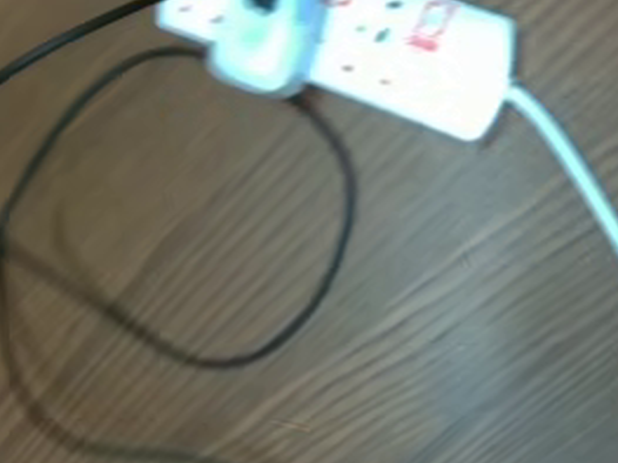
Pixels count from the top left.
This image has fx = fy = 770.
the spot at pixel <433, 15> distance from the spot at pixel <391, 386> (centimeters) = 20
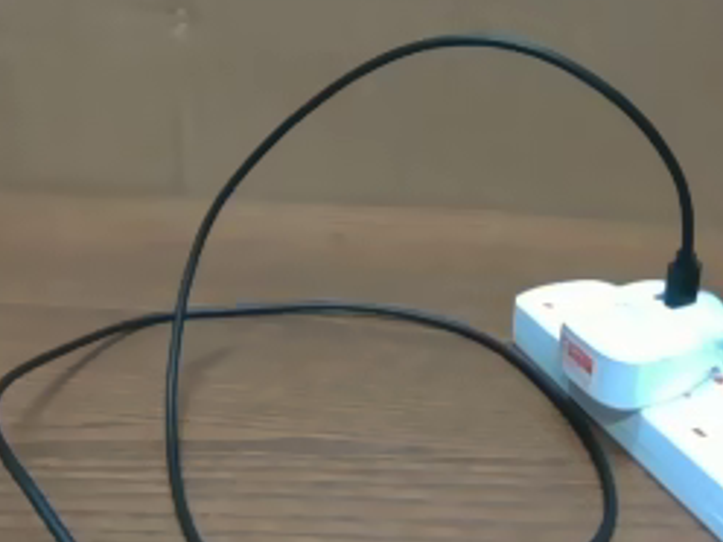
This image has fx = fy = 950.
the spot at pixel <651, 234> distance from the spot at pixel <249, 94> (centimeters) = 27
